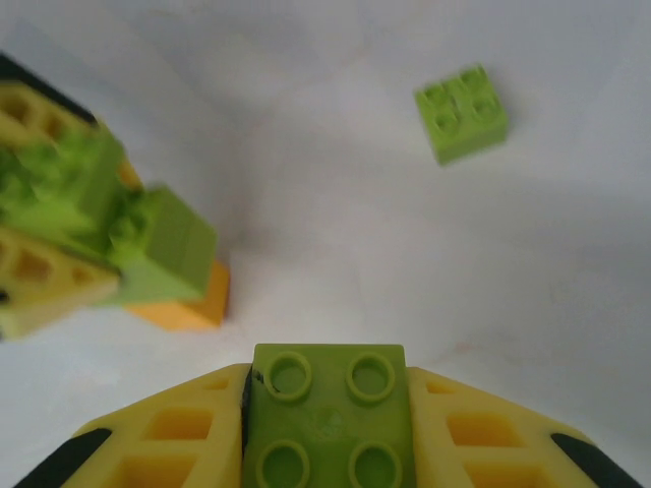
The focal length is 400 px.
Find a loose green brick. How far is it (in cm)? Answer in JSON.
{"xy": [461, 112], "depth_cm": 17.2}
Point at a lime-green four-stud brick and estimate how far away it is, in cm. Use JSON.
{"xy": [329, 416], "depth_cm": 7.6}
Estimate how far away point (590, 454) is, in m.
0.06
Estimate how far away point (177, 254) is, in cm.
14.9
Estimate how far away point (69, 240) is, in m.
0.13
